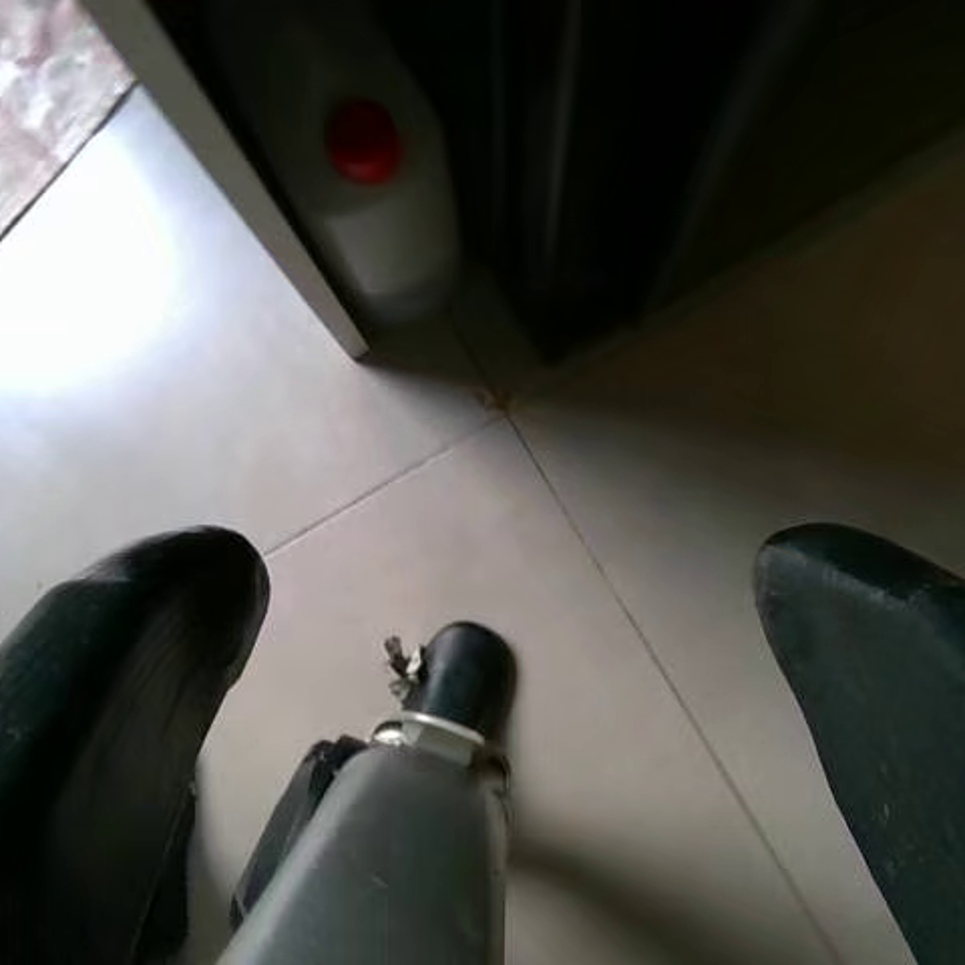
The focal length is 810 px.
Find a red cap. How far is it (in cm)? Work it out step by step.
Location: (364, 149)
Edge pixels: (363, 99), (363, 183)
Span in pixels = 183 - 99 = 84 px
Real span ≈ 4.5 cm
Depth = focal length · real span / span in pixels = 810 · 4.5 / 84 = 43.4 cm
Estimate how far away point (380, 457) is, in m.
0.689
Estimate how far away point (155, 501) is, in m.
0.704
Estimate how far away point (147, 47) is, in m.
0.261
